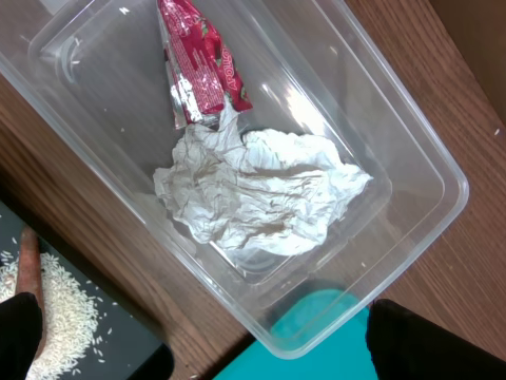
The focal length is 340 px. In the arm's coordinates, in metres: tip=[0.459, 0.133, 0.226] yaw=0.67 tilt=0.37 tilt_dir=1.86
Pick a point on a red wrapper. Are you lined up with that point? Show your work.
Red wrapper: pixel (202, 74)
Spot straight below the gripper: (171, 206)
Error right in the image: about 0.024 m
Error up in the image: about 0.106 m
Image right, in the arm's axes = (cos(yaw), sin(yaw)) = (cos(0.67), sin(0.67)) = (0.784, 0.621)
Image up, in the arm's axes = (-sin(yaw), cos(yaw)) = (-0.621, 0.784)
Move = error right * image right + error up * image up = 0.024 * (0.784, 0.621) + 0.106 * (-0.621, 0.784) = (-0.047, 0.098) m
Target = tip + move = (0.459, 0.133) + (-0.047, 0.098) = (0.412, 0.231) m
Length of the move = sqrt((-0.047)^2 + 0.098^2) = 0.109 m
Lined up (within 0.02 m)? 0.109 >= 0.02, so no
